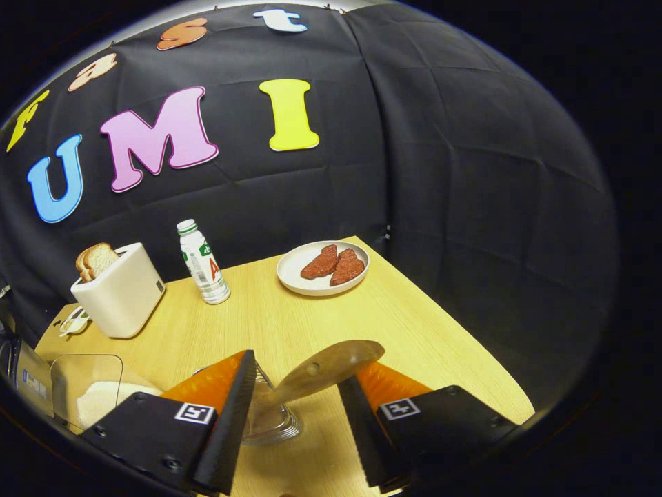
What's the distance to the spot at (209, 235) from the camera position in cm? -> 61.2 cm
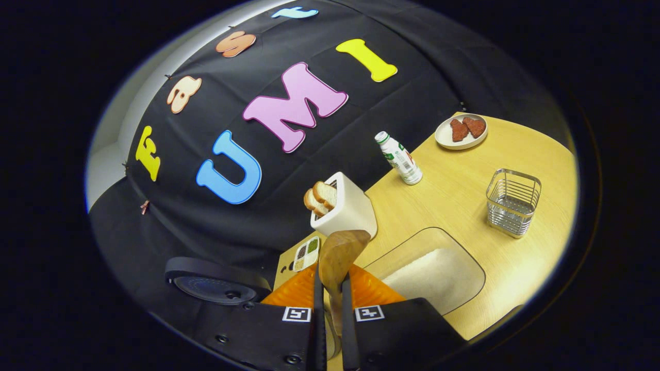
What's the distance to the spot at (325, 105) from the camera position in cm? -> 59.5 cm
